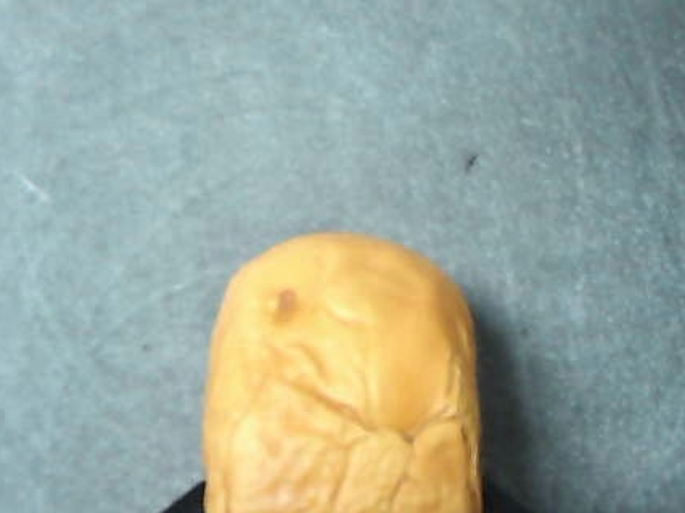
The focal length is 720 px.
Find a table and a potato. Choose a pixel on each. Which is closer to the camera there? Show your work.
Table: at (647, 190), depth ≈ 15.7 cm
Potato: at (344, 465), depth ≈ 10.1 cm
Comparison: 10.1 < 15.7
Closer to the camera: potato
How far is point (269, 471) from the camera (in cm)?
10.2
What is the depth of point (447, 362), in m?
0.109
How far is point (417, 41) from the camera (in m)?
0.167
